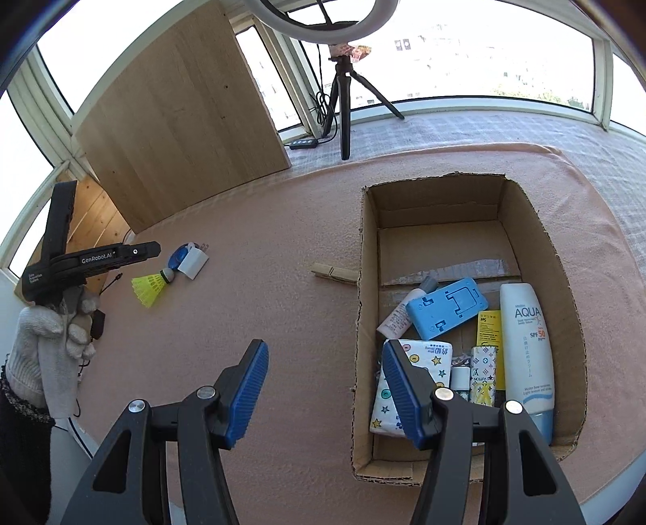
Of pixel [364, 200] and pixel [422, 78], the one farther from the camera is pixel [422, 78].
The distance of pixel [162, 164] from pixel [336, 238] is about 46.0 cm.
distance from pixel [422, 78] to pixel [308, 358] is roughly 60.2 cm
